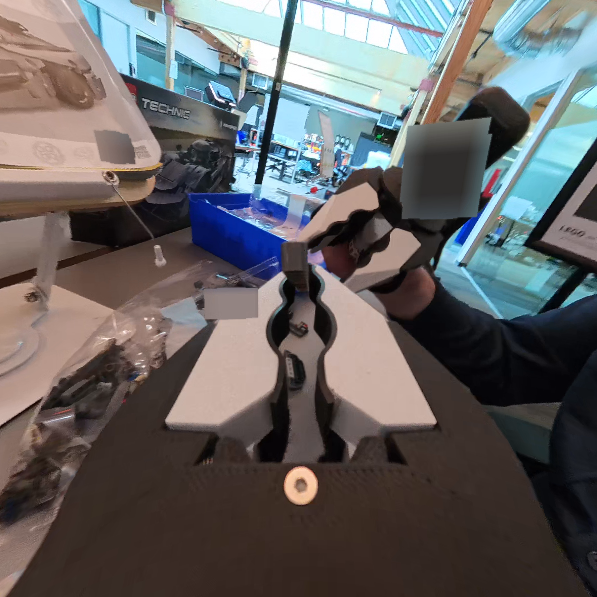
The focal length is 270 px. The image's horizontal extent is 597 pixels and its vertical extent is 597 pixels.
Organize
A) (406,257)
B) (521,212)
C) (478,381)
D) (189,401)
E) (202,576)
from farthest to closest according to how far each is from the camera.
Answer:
(521,212) > (478,381) > (406,257) > (189,401) > (202,576)

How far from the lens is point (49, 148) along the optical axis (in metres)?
0.21

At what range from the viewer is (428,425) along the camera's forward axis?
0.205ft

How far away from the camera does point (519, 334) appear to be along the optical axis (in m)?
0.37

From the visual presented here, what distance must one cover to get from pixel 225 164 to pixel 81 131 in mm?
516

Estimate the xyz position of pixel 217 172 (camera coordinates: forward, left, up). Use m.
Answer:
(0.692, 0.204, 0.321)

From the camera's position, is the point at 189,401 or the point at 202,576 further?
the point at 189,401

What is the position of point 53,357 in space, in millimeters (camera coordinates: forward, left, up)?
(274, 243, -58)

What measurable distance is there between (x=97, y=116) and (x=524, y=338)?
554 millimetres

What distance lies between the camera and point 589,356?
1.035ft

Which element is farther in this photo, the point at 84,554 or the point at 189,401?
the point at 189,401

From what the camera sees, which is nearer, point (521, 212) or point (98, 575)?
point (98, 575)

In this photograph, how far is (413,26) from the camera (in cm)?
460.8

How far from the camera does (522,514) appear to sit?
0.158 ft

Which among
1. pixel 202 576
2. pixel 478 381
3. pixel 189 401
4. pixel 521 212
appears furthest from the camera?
pixel 521 212

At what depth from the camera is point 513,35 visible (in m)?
2.99

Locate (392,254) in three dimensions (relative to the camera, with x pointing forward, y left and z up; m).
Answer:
(0.205, -0.072, 0.034)

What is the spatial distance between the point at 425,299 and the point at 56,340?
1.418ft

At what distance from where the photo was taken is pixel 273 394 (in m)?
0.07

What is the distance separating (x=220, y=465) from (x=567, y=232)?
2.761ft

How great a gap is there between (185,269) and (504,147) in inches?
18.02

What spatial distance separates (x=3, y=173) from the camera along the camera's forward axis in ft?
0.59

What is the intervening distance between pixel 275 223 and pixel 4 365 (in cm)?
51.8
